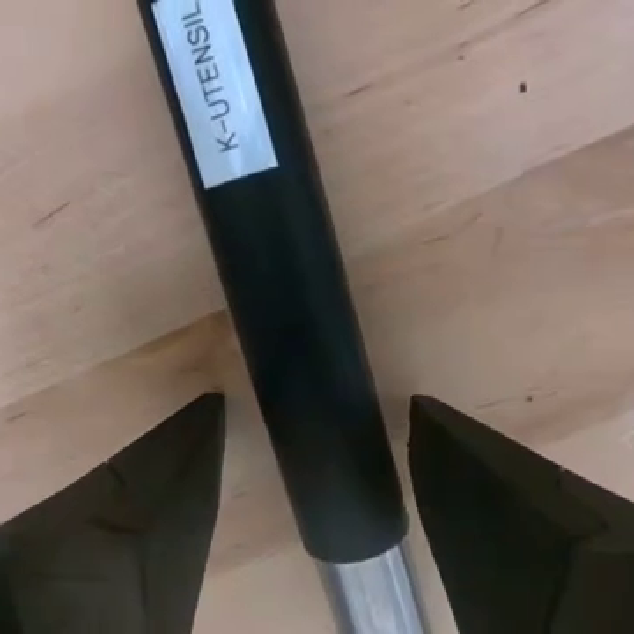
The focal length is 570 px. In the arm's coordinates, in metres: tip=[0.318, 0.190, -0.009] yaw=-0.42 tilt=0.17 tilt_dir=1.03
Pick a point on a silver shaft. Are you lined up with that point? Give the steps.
Silver shaft: pixel (372, 592)
Spot straight below the gripper: (326, 418)
Offset right in the picture ≈ 0.007 m
Offset up in the picture ≈ -0.026 m
Picture right, in the arm's axes = (cos(yaw), sin(yaw)) = (cos(-0.42), sin(-0.42)) = (0.913, -0.408)
Picture up, in the arm's axes = (-sin(yaw), cos(yaw)) = (0.408, 0.913)
Move = offset right * picture right + offset up * picture up = 0.007 * (0.913, -0.408) + (-0.026) * (0.408, 0.913) = (-0.004, -0.027) m
Goal = tip + move = (0.318, 0.190) + (-0.004, -0.027) = (0.314, 0.163) m
Distance to move = sqrt((-0.004)^2 + (-0.027)^2) = 0.027 m
Lined up (within 0.02 m)? 0.027 >= 0.02, so no
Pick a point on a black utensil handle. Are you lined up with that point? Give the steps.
Black utensil handle: pixel (215, 37)
Spot straight below the gripper: (326, 418)
Offset right in the picture ≈ -0.019 m
Offset up in the picture ≈ 0.063 m
Picture right, in the arm's axes = (cos(yaw), sin(yaw)) = (cos(-0.42), sin(-0.42)) = (0.913, -0.408)
Picture up, in the arm's axes = (-sin(yaw), cos(yaw)) = (0.408, 0.913)
Move = offset right * picture right + offset up * picture up = -0.019 * (0.913, -0.408) + 0.063 * (0.408, 0.913) = (0.008, 0.065) m
Goal = tip + move = (0.318, 0.190) + (0.008, 0.065) = (0.326, 0.255) m
Distance to move = sqrt(0.008^2 + 0.065^2) = 0.065 m
Lined up (within 0.02 m)? 0.065 >= 0.02, so no
